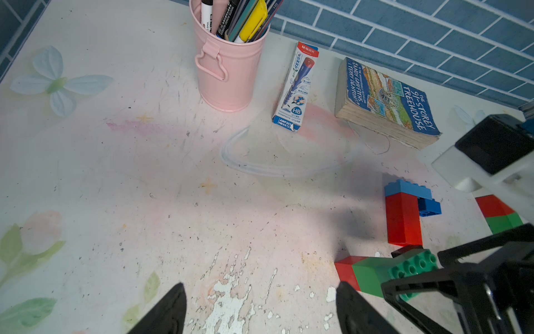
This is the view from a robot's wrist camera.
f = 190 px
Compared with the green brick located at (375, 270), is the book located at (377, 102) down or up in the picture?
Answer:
Up.
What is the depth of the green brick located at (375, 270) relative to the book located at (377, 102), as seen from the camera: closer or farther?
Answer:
Closer.
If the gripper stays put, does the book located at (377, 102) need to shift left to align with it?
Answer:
Yes.
